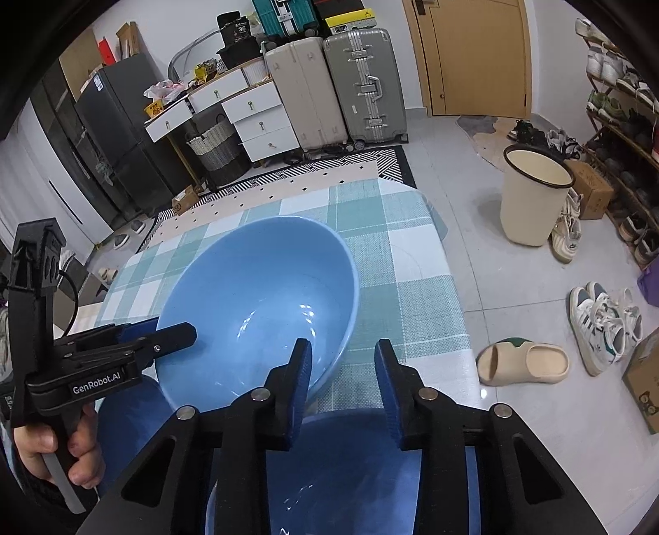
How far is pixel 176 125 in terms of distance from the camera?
1.29 meters

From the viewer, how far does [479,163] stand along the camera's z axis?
48.27 inches

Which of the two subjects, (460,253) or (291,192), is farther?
(291,192)

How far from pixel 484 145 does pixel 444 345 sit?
5.731ft

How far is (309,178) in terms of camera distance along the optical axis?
1.49 m

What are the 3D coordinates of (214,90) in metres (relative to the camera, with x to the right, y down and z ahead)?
(-0.852, -1.305, 1.148)

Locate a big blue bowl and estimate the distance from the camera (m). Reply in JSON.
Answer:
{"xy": [255, 305], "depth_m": 0.255}

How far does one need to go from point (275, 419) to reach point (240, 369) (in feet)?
0.57

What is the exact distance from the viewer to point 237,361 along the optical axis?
22.5 centimetres

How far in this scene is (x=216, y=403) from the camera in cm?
17.6

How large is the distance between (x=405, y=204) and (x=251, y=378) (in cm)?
30.2

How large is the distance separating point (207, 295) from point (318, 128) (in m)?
1.63

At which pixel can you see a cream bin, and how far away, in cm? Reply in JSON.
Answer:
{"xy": [535, 193], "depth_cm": 63.2}

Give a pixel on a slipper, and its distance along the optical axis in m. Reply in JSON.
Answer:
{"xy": [523, 364], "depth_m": 0.559}

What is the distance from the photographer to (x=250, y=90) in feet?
3.92

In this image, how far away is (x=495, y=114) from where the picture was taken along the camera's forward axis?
1.62 metres

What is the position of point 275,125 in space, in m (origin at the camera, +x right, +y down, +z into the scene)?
(-0.457, -1.102, 1.445)

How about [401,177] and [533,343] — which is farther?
[401,177]

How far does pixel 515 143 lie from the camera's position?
4.240 ft

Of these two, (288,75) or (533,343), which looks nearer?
(533,343)
